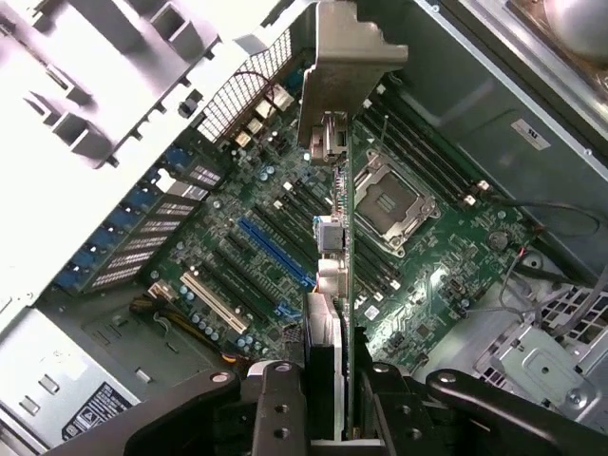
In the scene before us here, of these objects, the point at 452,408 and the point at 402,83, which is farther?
the point at 402,83

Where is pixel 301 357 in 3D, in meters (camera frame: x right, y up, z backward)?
(0.000, -0.041, -0.122)

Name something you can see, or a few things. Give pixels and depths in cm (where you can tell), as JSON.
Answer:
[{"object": "motherboard", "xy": [446, 256], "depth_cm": 39.2}, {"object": "gpu", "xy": [332, 256]}, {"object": "processor socket", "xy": [389, 204], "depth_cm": 39.0}]

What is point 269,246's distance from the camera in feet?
1.264

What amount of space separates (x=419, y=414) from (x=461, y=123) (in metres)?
0.324

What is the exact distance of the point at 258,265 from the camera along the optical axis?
39.4cm

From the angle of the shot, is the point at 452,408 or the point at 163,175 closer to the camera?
the point at 452,408

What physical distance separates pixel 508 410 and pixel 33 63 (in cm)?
51.5

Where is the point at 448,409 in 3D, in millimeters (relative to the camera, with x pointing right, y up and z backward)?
(38, -46, -96)

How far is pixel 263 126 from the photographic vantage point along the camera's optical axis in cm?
36.9

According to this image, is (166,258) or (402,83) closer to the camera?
(402,83)

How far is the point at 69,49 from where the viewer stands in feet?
1.325

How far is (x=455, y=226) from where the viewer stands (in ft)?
1.285

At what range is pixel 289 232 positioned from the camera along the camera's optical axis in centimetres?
39.0

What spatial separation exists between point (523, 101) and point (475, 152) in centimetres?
12.8

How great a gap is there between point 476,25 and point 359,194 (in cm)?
18.2

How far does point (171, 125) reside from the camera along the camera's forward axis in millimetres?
244

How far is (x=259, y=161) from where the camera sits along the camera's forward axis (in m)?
0.391
